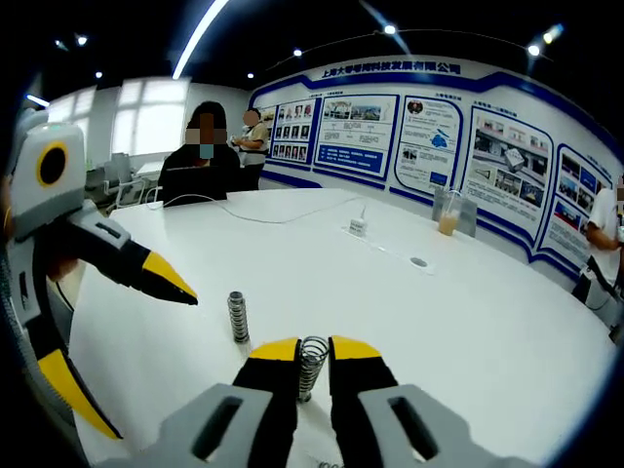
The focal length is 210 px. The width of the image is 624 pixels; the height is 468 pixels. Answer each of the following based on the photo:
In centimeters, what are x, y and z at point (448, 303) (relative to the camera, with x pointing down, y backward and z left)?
(10.4, -27.7, -21.9)

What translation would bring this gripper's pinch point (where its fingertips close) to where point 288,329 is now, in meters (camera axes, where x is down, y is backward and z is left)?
(0.032, -0.078, 0.033)

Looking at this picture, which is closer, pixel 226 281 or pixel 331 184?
pixel 226 281

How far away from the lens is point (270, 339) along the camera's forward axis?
186 mm

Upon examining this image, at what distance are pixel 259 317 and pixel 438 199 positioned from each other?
1.517 m

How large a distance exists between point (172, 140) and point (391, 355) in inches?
192.50

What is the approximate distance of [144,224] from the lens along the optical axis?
370 millimetres

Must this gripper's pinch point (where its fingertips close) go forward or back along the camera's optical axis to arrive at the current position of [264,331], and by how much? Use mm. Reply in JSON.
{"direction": "forward", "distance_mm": 70}

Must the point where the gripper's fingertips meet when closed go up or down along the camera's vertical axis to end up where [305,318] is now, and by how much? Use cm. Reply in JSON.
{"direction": "down", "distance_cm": 2.6}

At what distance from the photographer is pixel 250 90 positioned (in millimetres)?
3777

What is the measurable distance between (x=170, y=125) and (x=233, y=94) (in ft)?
5.351

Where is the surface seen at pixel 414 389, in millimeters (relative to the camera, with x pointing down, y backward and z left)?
(51, -50, -34)

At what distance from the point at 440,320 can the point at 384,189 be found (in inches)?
86.98

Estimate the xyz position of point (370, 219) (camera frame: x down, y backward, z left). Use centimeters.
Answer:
(-7.2, -67.2, -18.7)

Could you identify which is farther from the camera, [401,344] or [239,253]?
[239,253]

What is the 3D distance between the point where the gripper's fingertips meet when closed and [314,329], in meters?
0.091

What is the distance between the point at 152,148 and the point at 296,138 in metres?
3.119

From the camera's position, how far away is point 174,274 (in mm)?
118

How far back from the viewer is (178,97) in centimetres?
282.7

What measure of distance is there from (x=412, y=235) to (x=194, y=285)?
0.592 m

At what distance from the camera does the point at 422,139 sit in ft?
5.739

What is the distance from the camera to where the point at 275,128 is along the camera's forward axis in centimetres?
338.9

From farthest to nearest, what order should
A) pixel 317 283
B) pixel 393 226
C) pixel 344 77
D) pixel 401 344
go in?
pixel 344 77, pixel 393 226, pixel 317 283, pixel 401 344

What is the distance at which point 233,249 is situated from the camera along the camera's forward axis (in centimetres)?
34.5

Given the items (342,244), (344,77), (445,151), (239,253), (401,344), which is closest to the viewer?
(401,344)

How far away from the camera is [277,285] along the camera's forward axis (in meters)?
0.274
